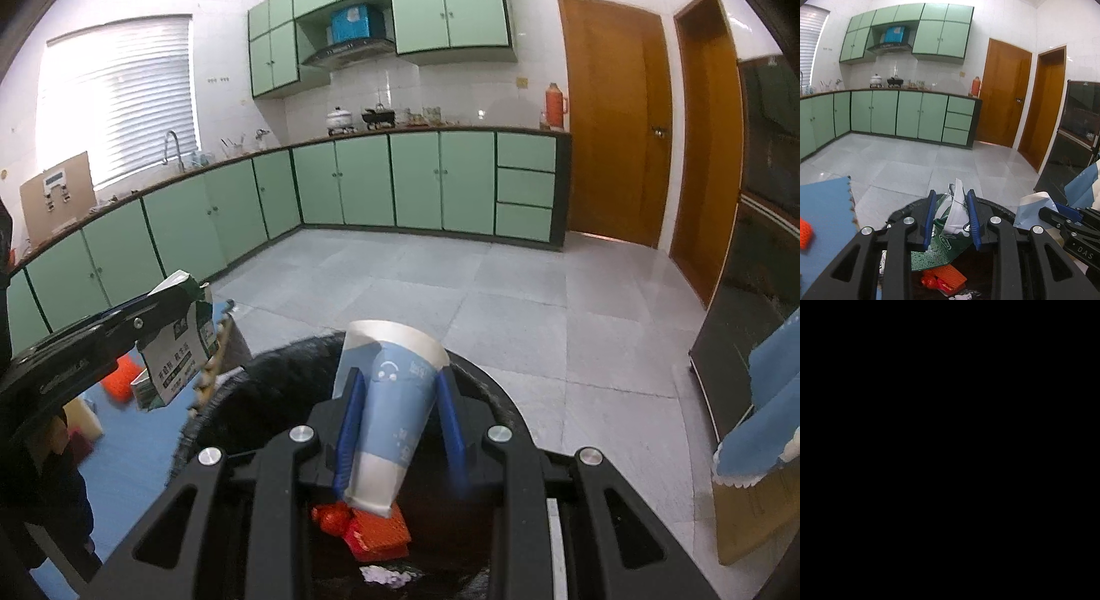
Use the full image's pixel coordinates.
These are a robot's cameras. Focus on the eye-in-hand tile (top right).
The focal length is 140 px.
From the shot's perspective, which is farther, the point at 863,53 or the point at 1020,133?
the point at 1020,133

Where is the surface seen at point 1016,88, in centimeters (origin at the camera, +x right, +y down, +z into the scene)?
(118.8, -111.3, 217.7)

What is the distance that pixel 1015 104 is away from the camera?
2.285 metres

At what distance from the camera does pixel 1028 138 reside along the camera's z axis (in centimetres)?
225.3

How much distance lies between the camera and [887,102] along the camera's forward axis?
1844mm

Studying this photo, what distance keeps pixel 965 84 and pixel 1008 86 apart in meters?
0.771

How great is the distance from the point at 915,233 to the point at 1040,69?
2850mm

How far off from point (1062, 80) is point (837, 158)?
10.119 ft

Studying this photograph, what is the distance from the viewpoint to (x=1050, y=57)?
60.20 inches

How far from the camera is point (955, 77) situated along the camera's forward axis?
2161mm

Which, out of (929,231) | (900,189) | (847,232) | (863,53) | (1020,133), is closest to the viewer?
(929,231)

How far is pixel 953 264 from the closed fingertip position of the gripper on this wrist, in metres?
0.406

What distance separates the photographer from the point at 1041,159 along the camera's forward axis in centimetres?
174.6

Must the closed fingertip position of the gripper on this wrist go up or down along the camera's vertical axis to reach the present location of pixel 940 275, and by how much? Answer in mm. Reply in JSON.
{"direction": "down", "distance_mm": 345}

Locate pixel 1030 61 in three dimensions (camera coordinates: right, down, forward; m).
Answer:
(1.491, -1.680, 1.947)

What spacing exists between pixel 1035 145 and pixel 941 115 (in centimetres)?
158.7

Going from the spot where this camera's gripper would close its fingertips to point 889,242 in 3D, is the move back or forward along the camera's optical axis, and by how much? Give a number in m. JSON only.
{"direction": "back", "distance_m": 0.075}

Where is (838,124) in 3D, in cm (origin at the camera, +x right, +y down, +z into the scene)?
(-171.2, -41.8, 165.5)

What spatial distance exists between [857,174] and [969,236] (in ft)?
4.442

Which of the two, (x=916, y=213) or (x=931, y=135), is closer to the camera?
(x=916, y=213)

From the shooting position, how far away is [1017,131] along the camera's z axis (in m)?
2.459

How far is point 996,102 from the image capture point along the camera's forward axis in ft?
7.505

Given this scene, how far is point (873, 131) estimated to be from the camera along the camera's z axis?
201.6 centimetres

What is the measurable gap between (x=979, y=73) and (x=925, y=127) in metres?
1.305

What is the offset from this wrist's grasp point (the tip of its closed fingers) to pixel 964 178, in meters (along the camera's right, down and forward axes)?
(0.146, 0.240, 1.248)

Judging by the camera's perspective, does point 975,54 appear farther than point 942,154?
Yes

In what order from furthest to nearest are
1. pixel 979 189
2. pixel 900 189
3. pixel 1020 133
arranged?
pixel 1020 133
pixel 979 189
pixel 900 189
